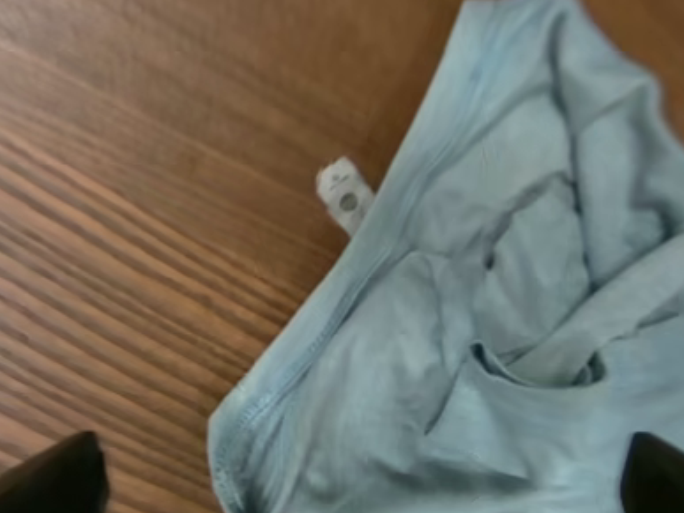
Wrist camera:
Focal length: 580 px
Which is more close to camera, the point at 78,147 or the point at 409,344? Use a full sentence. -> In the comparison between the point at 78,147 and the point at 409,344, the closer to the camera is the point at 78,147.
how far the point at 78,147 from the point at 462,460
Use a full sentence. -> The actual distance between the point at 78,147 and the point at 462,460 is close to 0.183 m.
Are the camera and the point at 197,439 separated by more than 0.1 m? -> yes
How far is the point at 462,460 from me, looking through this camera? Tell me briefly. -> The depth of the point at 462,460 is 0.233 m.
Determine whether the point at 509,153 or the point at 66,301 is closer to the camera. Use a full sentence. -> Comparing the point at 509,153 with the point at 66,301, the nearer to the camera is the point at 66,301.
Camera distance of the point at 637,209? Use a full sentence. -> Along the camera's viewing axis, the point at 637,209 is 0.214 m out.
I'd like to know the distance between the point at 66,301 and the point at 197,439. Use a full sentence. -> Going straight from the point at 66,301 to the point at 197,439 covers 0.066 m.
